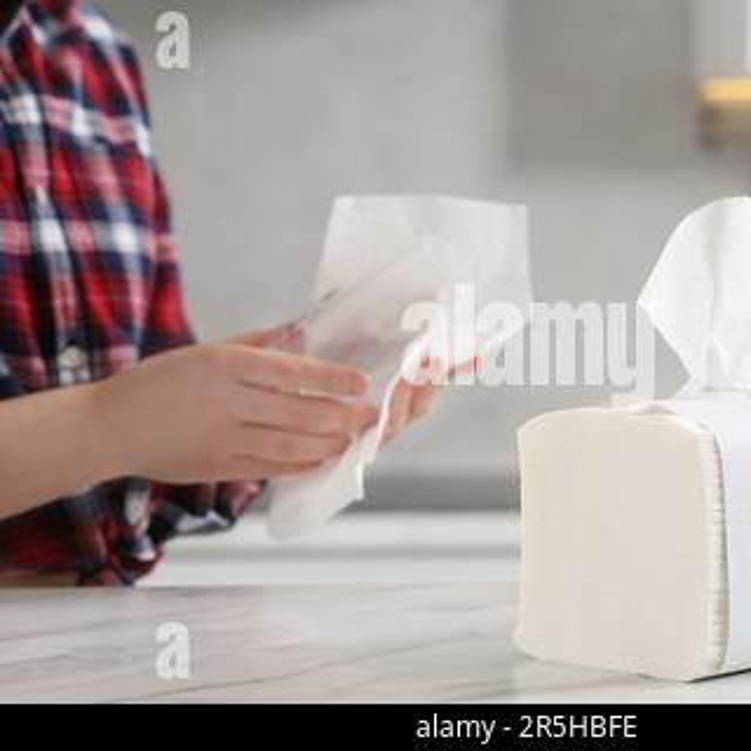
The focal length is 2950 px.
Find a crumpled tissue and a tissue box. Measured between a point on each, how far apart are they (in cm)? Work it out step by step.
Crumpled tissue: pixel (402, 315), depth ≈ 174.4 cm
Tissue box: pixel (749, 529), depth ≈ 143.7 cm
Difference across the image ≈ 21.3 cm
Depth difference = 174.4 - 143.7 = 30.7 cm
Total distance = sqrt(difference across the image^2 + depth difference^2) = sqrt(21.3^2 + 30.7^2) = 37.4 cm
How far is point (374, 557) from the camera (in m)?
3.01
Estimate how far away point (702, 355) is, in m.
1.54
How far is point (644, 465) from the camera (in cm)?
144.5
